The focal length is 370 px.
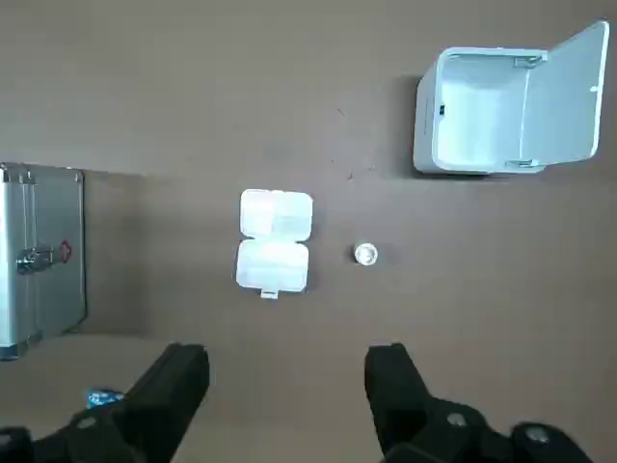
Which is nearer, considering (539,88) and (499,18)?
(539,88)

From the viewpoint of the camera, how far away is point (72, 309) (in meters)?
0.576

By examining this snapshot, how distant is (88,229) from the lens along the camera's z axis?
0.598 meters

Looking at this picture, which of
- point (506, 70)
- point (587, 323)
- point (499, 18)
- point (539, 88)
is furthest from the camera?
point (587, 323)

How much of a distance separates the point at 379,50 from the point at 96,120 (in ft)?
1.473

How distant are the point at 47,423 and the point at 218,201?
0.491 m

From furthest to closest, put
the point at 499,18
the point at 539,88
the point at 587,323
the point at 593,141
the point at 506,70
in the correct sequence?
the point at 587,323 → the point at 499,18 → the point at 506,70 → the point at 539,88 → the point at 593,141

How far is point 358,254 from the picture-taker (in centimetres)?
55.8

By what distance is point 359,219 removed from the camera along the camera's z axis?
59.2 centimetres

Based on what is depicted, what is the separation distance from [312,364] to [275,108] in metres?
0.417

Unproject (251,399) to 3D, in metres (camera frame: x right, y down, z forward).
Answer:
(-0.102, 0.279, 0.630)

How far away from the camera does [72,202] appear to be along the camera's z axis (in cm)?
56.0

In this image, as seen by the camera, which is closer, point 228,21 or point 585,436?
point 228,21

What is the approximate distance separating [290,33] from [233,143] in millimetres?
186

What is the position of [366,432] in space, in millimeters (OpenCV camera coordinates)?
(95, 337, 634)

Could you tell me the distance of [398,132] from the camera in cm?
57.5

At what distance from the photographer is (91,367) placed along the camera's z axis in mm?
627

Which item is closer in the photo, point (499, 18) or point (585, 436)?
point (499, 18)

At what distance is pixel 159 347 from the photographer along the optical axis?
0.621 m

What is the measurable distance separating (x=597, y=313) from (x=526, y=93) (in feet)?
1.242

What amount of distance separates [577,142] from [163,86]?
0.559 metres

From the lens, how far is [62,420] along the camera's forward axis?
638mm

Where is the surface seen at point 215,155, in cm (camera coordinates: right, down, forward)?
(-15.0, -12.5, 58.3)
